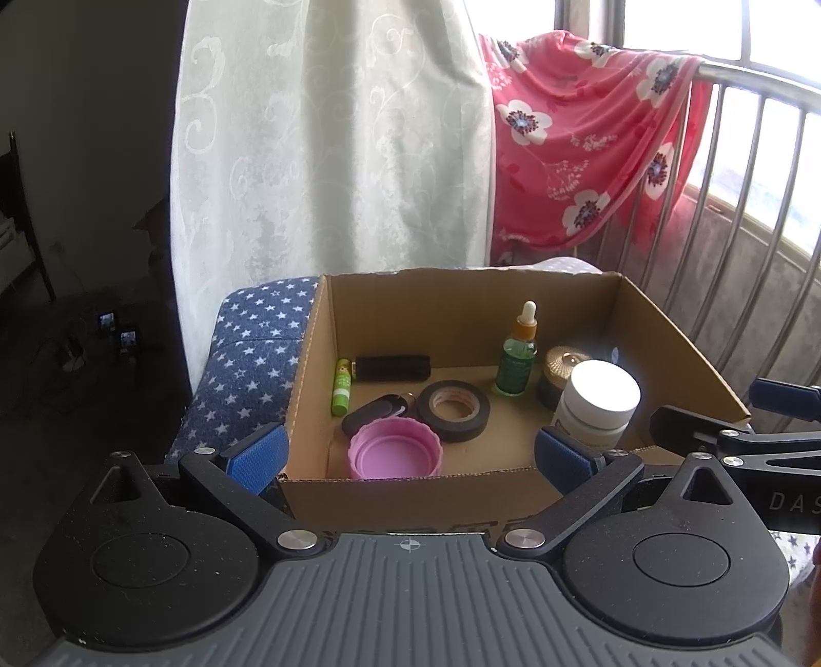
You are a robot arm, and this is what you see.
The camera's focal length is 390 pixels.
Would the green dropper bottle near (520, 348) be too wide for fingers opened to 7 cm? no
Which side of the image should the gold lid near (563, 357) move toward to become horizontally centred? left
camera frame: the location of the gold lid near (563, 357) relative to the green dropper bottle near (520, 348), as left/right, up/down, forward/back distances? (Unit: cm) 4.6 cm right, 0.9 cm down, 0.6 cm forward
